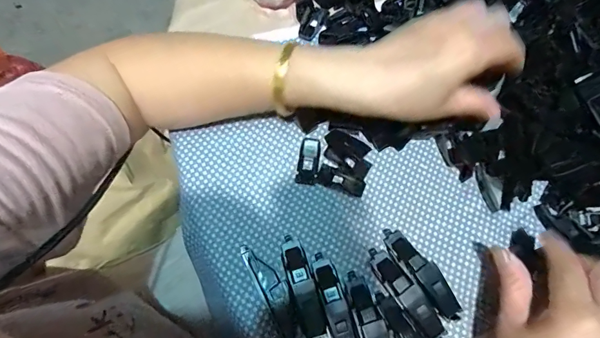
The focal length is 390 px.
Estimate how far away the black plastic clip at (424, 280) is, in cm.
30.9
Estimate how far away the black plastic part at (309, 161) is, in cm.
33.8
